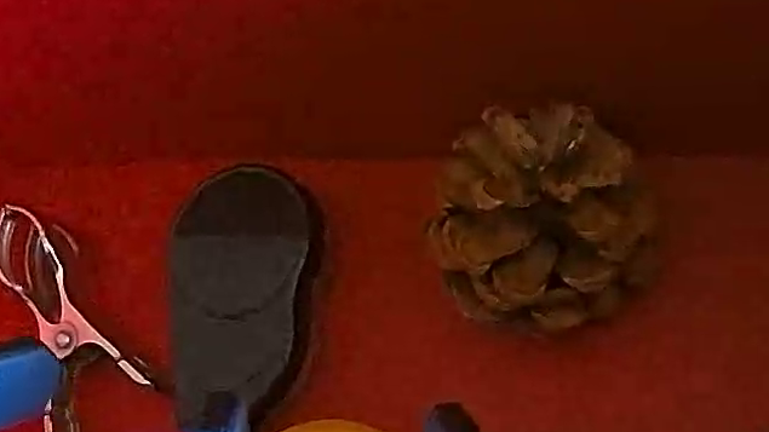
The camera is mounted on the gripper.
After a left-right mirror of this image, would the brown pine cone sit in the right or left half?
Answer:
left
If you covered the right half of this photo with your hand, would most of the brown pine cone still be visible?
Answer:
no
